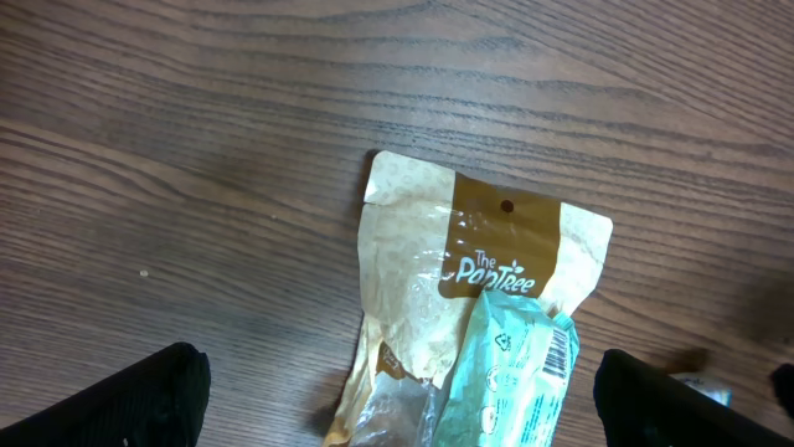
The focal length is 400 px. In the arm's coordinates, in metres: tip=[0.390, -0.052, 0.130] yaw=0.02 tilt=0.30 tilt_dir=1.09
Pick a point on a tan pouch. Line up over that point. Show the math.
Tan pouch: pixel (462, 236)
Going straight down, the gripper lands at: (365, 251)
Offset right in the picture ≈ 0.048 m
Offset up in the picture ≈ 0.008 m
Picture right, in the arm's axes = (cos(yaw), sin(yaw)) = (cos(0.02), sin(0.02)) = (1.000, 0.020)
Picture up, in the arm's axes = (-sin(yaw), cos(yaw)) = (-0.020, 1.000)
Move = offset right × picture right + offset up × picture up = 0.048 × (1.000, 0.020) + 0.008 × (-0.020, 1.000) = (0.048, 0.009) m
New position = tip + move = (0.390, -0.052) + (0.048, 0.009) = (0.438, -0.043) m
Distance to move = √(0.048² + 0.009²) = 0.049 m
Lined up to begin with (within 0.02 m)? 0.049 ≥ 0.02, so no
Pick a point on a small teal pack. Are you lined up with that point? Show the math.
Small teal pack: pixel (514, 366)
Going straight down, the gripper lands at: (365, 251)
Offset right in the picture ≈ 0.072 m
Offset up in the picture ≈ -0.055 m
Picture right, in the arm's axes = (cos(yaw), sin(yaw)) = (cos(0.02), sin(0.02)) = (1.000, 0.020)
Picture up, in the arm's axes = (-sin(yaw), cos(yaw)) = (-0.020, 1.000)
Move = offset right × picture right + offset up × picture up = 0.072 × (1.000, 0.020) + (-0.055) × (-0.020, 1.000) = (0.073, -0.054) m
New position = tip + move = (0.390, -0.052) + (0.073, -0.054) = (0.463, -0.106) m
Distance to move = √(0.073² + (-0.054)²) = 0.091 m
Lined up (within 0.02 m)? 0.091 ≥ 0.02, so no
